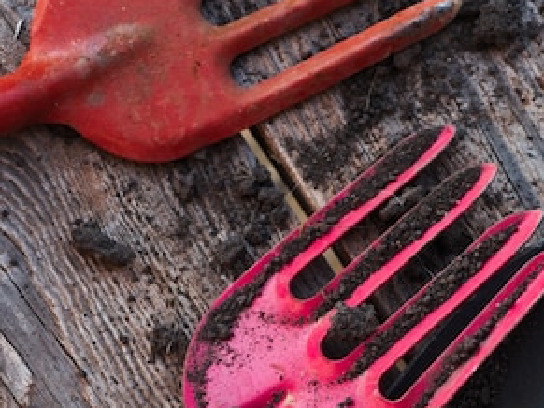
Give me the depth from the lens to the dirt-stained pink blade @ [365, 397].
0.543 m.
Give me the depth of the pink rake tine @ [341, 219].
0.564 m.
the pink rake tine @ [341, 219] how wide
0.011 m.
